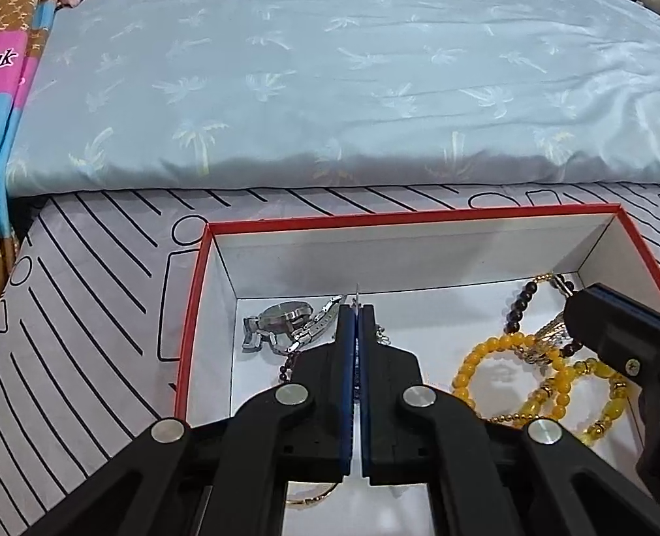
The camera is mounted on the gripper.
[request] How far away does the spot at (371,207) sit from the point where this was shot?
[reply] About 10.6 in.
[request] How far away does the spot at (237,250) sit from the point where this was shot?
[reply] About 7.7 in.
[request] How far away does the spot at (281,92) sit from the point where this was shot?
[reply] About 11.5 in.
